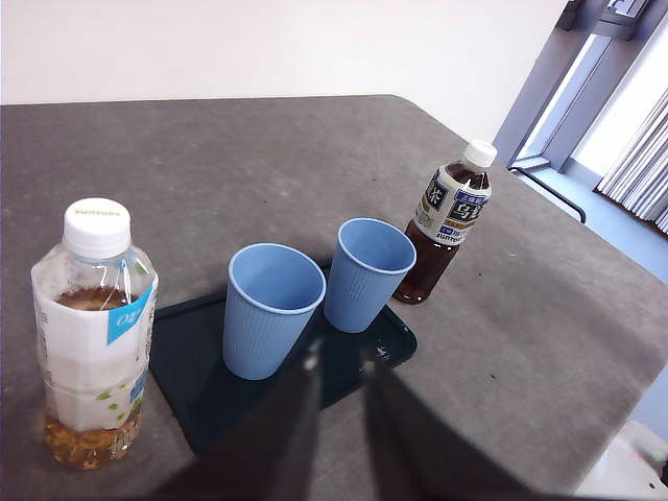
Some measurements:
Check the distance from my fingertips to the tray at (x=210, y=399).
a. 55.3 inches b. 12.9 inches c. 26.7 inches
b. 12.9 inches
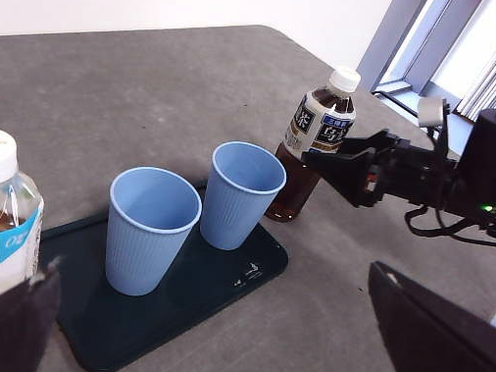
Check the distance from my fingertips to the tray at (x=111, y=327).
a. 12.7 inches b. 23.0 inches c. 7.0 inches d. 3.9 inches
a. 12.7 inches
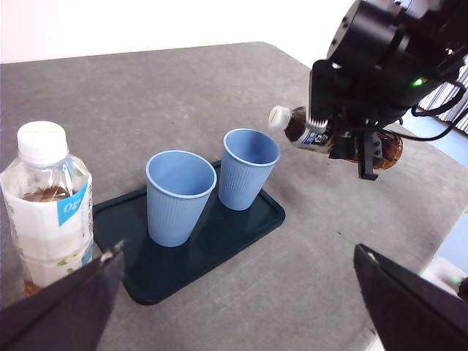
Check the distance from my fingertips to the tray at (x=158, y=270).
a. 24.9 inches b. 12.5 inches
b. 12.5 inches
